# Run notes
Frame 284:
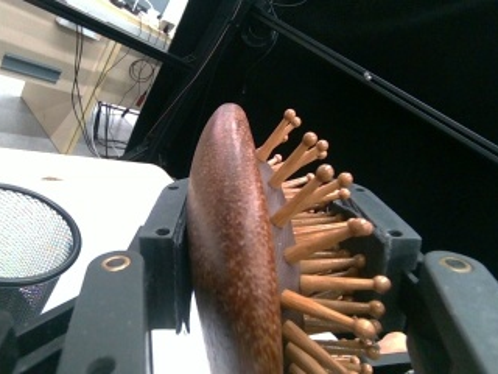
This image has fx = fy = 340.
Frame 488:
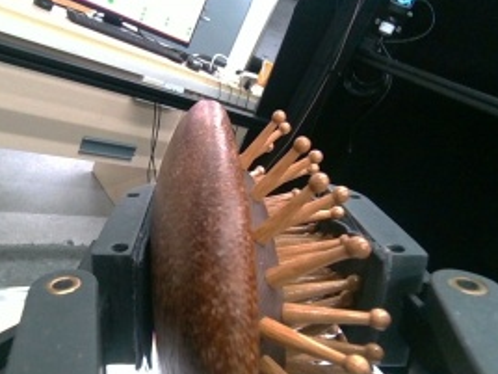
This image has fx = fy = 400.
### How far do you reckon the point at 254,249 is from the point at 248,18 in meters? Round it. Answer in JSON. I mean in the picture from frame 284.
{"estimate_m": 1.48}

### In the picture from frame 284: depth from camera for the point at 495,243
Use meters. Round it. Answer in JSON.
{"estimate_m": 1.05}

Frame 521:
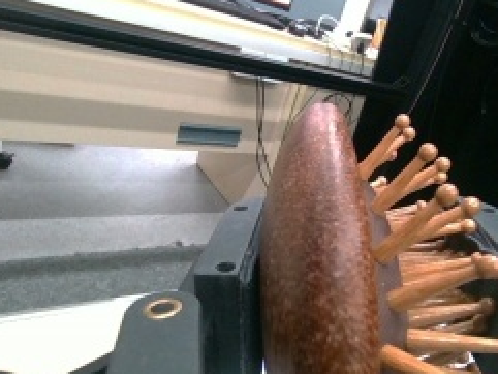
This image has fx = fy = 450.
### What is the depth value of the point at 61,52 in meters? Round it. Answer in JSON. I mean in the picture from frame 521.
{"estimate_m": 1.20}

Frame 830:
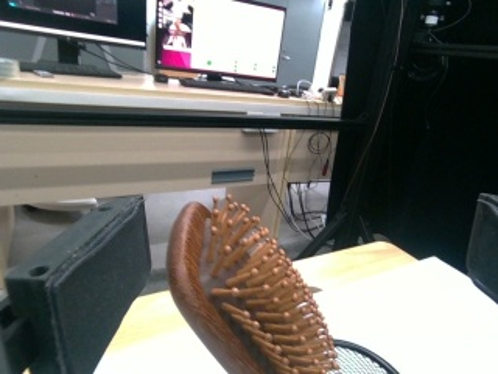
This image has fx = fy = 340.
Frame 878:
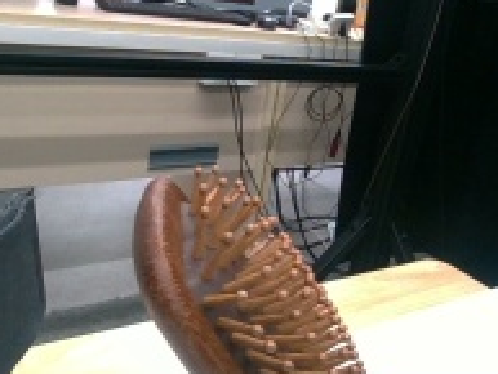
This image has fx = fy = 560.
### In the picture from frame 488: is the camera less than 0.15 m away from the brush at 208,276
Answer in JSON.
{"estimate": true}

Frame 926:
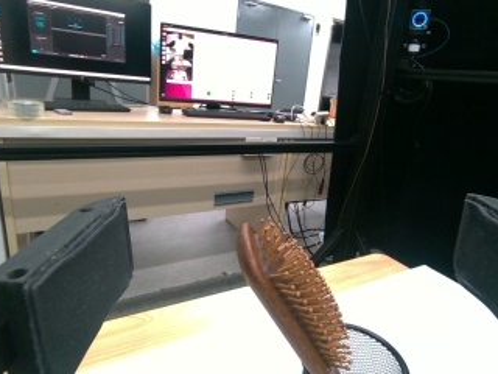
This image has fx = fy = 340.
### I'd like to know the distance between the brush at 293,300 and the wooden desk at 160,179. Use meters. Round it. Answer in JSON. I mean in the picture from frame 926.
{"estimate_m": 1.30}

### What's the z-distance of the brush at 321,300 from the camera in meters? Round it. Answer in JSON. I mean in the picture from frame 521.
{"estimate_m": 0.07}

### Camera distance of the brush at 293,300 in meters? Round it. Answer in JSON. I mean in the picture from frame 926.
{"estimate_m": 0.21}

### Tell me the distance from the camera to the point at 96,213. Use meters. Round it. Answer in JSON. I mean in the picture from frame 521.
{"estimate_m": 1.61}

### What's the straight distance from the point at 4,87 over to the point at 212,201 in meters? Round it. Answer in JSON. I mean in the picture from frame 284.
{"estimate_m": 2.22}

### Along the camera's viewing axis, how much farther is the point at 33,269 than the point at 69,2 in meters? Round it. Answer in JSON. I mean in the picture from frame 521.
{"estimate_m": 0.18}

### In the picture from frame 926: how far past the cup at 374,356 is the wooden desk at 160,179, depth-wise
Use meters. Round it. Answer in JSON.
{"estimate_m": 1.15}

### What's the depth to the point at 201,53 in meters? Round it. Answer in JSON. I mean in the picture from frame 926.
{"estimate_m": 1.67}

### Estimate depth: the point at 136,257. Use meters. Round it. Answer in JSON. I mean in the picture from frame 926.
{"estimate_m": 1.73}

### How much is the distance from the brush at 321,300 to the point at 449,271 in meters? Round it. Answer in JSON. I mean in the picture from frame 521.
{"estimate_m": 0.03}

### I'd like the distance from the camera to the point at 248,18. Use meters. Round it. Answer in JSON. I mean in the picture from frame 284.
{"estimate_m": 1.37}

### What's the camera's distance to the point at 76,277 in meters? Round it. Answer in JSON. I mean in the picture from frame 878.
{"estimate_m": 1.59}

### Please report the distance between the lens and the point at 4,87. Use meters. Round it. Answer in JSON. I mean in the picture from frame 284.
{"estimate_m": 1.76}

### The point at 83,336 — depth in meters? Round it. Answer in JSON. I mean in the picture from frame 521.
{"estimate_m": 0.37}

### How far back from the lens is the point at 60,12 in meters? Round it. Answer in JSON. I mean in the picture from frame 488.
{"estimate_m": 1.30}

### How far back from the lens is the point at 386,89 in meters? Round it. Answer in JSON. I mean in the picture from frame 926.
{"estimate_m": 1.39}

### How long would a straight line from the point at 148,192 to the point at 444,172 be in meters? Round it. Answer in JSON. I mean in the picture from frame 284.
{"estimate_m": 0.96}

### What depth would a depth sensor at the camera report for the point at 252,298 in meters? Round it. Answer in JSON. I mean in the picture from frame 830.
{"estimate_m": 0.13}

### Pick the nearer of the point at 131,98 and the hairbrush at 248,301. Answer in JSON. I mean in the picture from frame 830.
{"estimate": "hairbrush at 248,301"}

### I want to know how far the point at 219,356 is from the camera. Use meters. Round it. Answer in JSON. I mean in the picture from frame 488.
{"estimate_m": 0.06}

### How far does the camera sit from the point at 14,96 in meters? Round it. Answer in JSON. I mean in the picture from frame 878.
{"estimate_m": 1.27}

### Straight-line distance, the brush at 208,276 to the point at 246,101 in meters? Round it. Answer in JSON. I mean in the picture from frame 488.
{"estimate_m": 1.59}

